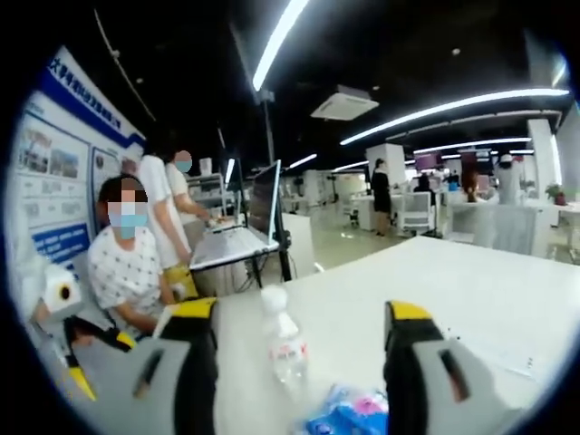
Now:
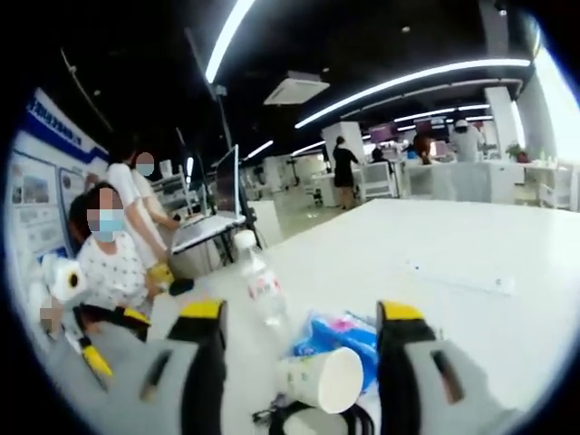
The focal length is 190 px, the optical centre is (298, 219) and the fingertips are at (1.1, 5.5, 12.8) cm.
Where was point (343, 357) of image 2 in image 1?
out of view
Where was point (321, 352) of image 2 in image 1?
[337, 432]
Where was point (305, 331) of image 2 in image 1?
[325, 407]
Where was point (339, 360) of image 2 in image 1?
out of view
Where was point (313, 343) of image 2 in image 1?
[330, 420]
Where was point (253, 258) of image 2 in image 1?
[281, 321]
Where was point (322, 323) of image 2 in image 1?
[345, 407]
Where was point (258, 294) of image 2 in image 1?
[279, 359]
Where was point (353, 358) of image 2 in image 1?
out of view
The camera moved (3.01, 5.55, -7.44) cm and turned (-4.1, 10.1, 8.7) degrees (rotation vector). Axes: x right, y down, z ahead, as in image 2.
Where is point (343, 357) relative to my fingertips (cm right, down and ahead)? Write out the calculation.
In image 1: out of view, so can't triangulate
Depth by eye: about 14.3 cm
Right of the camera: about 4.3 cm
Down from the camera: about 13.2 cm
Offset = (right, down, depth) - fingertips = (4.3, 13.2, 14.3) - (1.1, 5.5, 12.8) = (3.2, 7.7, 1.5) cm
Would closing now pinch that exact spot? no
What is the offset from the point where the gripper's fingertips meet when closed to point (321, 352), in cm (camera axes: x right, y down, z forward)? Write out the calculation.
In image 1: (337, 432)
Lens distortion: too large to triangulate
Depth by eye: about 20.7 cm
Right of the camera: about 3.0 cm
Down from the camera: about 17.6 cm
Offset = (right, down, depth) - fingertips = (3.0, 17.6, 20.7) - (1.1, 5.5, 12.8) = (1.9, 12.1, 7.9) cm
Would closing now pinch that exact spot? no
